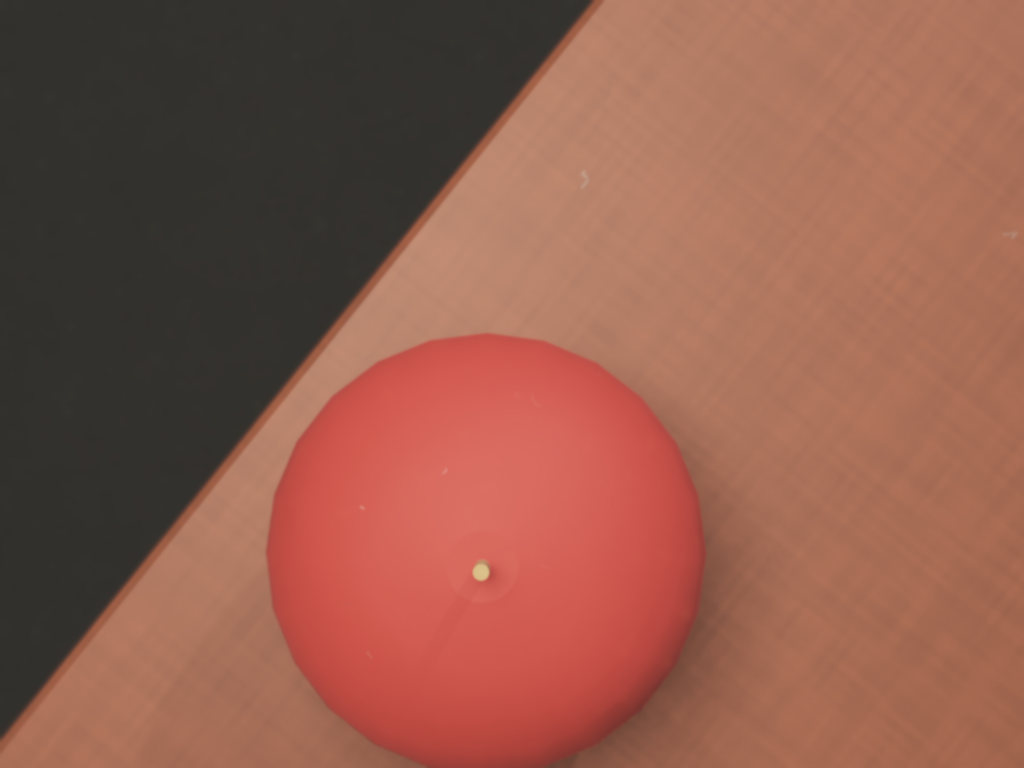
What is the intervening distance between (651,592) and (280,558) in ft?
0.213

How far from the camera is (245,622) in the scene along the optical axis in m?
0.320

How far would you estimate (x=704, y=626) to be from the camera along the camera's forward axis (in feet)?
1.050

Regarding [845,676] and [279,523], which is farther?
[845,676]

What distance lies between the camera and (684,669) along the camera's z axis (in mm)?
320

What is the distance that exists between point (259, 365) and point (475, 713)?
0.915 meters

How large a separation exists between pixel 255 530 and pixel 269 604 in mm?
16

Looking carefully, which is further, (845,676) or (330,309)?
(330,309)

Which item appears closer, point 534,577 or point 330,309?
point 534,577

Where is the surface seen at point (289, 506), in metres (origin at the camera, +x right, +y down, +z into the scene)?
(-0.039, 0.021, 0.264)

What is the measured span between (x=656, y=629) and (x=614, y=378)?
4.8 centimetres

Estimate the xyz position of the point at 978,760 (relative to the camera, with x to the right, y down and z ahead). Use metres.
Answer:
(0.098, 0.079, 0.319)

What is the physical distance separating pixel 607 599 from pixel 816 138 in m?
0.125

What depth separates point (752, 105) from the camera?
1.065ft

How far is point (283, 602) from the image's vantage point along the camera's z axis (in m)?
0.265

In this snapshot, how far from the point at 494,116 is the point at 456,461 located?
0.928 m

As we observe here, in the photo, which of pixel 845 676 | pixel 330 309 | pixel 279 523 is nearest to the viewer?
pixel 279 523

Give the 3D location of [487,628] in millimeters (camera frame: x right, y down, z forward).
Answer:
(-4, 40, 247)

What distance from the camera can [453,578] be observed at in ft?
0.807

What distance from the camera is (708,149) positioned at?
0.324m

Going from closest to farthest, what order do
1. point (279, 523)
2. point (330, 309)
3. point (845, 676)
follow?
point (279, 523) < point (845, 676) < point (330, 309)

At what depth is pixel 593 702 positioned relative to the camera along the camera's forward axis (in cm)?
25.6

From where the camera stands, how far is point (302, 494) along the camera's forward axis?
0.261 metres
